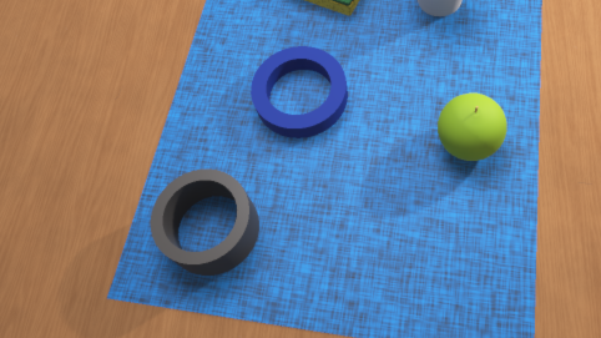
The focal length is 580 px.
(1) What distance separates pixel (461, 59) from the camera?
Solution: 67.9 centimetres
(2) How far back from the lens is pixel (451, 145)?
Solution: 59.0 centimetres
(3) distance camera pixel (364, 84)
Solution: 68.4 centimetres
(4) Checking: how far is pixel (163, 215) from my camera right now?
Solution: 60.5 centimetres
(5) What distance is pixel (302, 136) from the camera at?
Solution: 66.5 centimetres
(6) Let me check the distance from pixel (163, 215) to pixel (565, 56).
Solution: 49.2 centimetres
